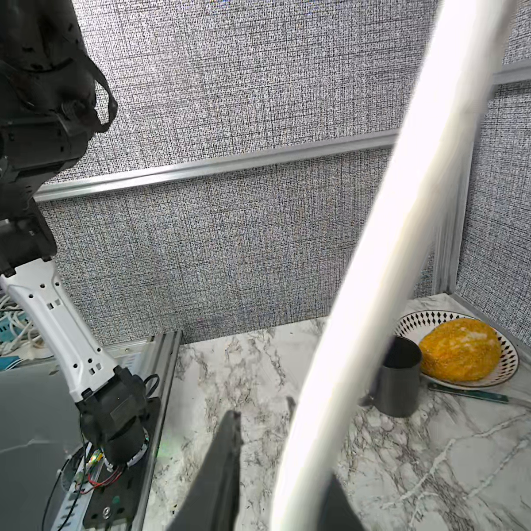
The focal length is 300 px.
Whether the dark cup located at [399, 377] is to the gripper's right. (yes/no)

yes

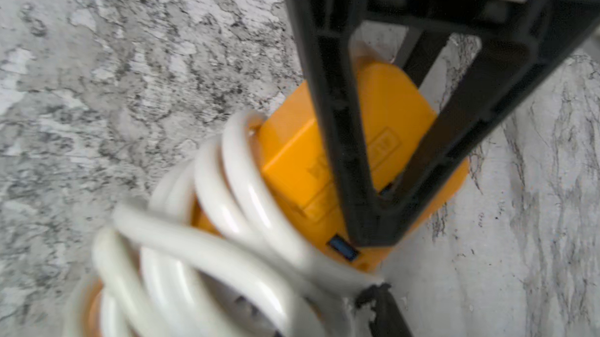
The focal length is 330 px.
Whether the strip located at [293, 159] is to the gripper's right. (yes/no)

no

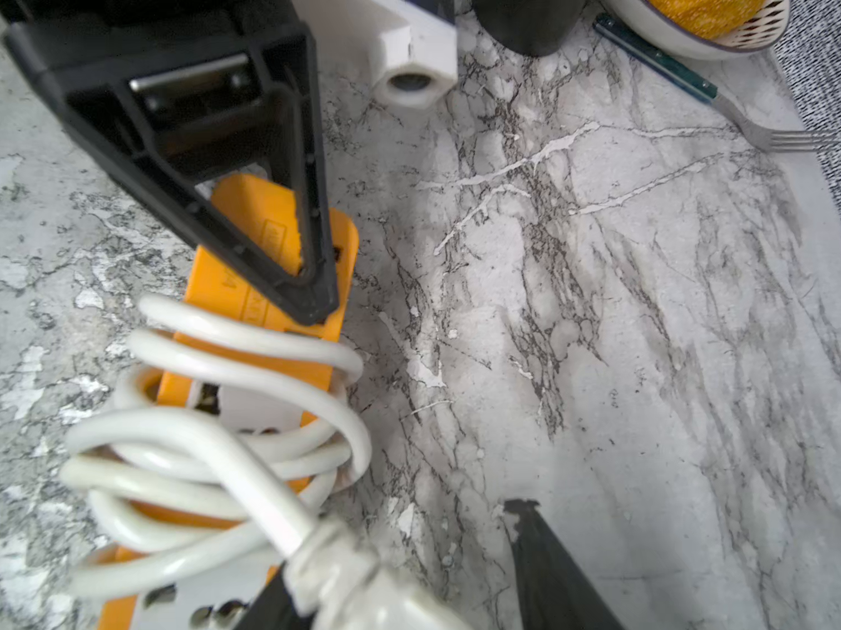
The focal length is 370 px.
Whether the power strip located at [221, 276] is to the gripper's right. (yes/no)

no

